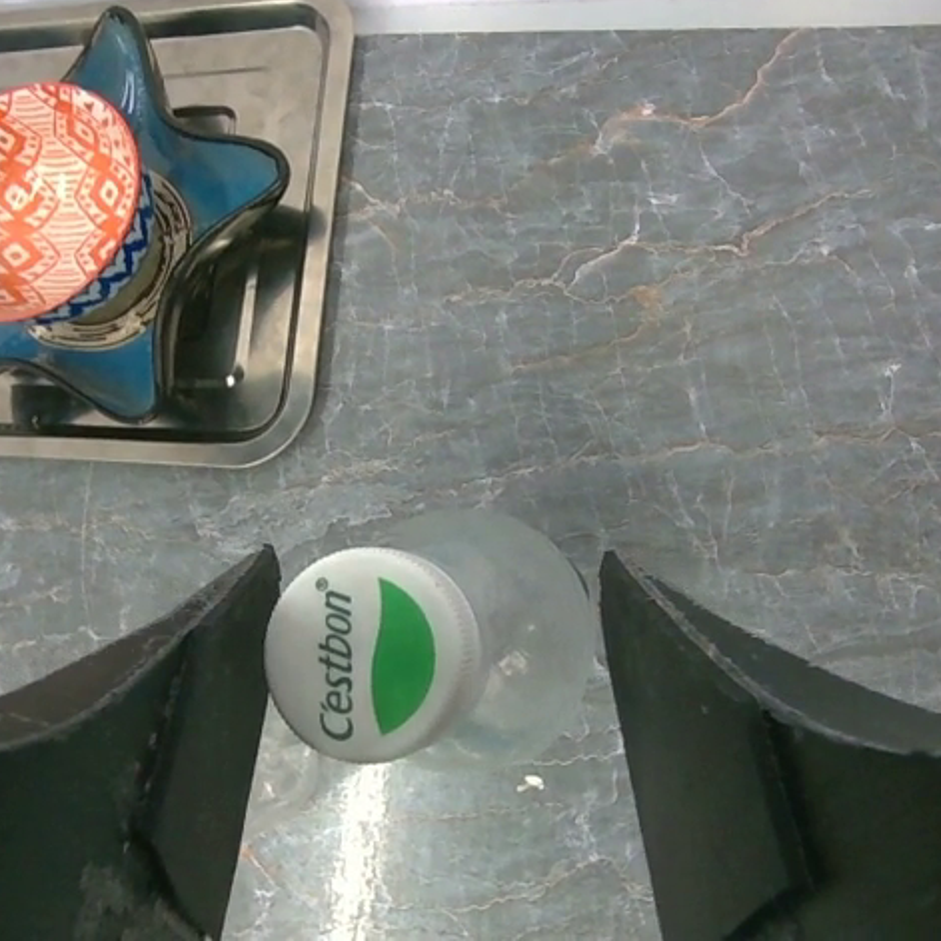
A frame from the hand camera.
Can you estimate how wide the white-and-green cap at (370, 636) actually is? about 0.032 metres
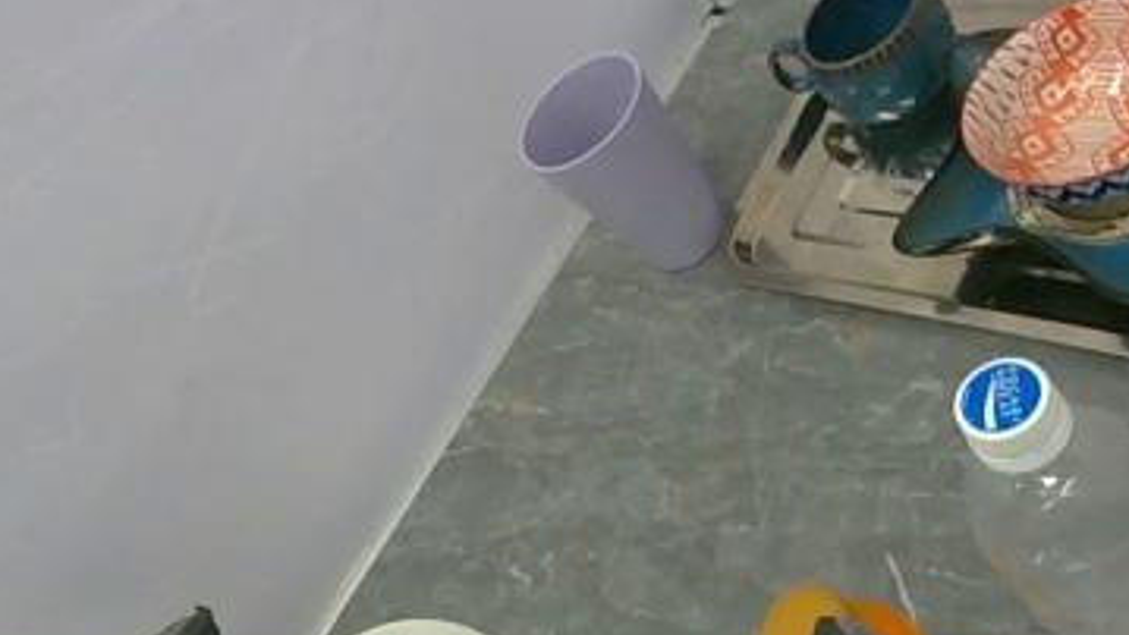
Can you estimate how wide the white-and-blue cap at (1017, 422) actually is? about 0.030 metres
